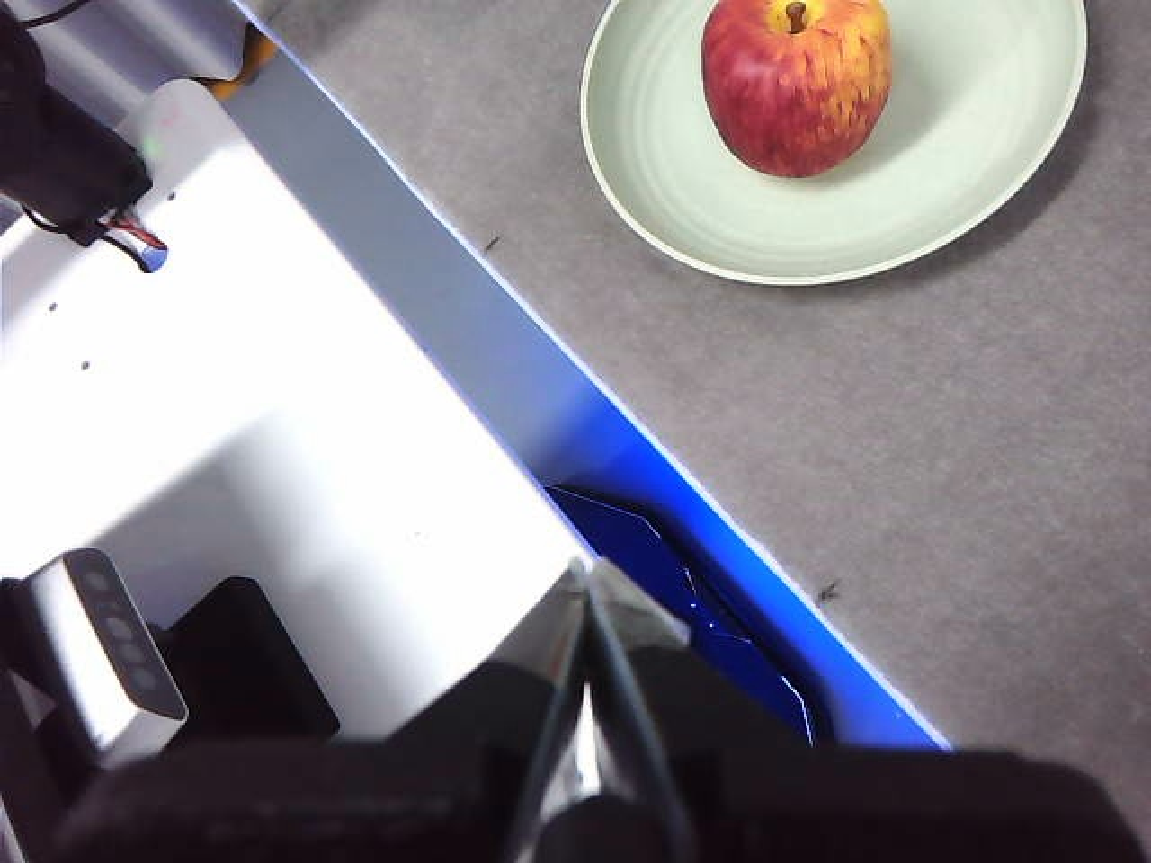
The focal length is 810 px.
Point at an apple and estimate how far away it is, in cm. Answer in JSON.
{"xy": [797, 72], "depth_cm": 28.7}
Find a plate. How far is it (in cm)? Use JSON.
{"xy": [990, 71], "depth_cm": 33.1}
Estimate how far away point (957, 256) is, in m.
0.322
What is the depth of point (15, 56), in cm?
37.3
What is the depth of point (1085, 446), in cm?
29.0
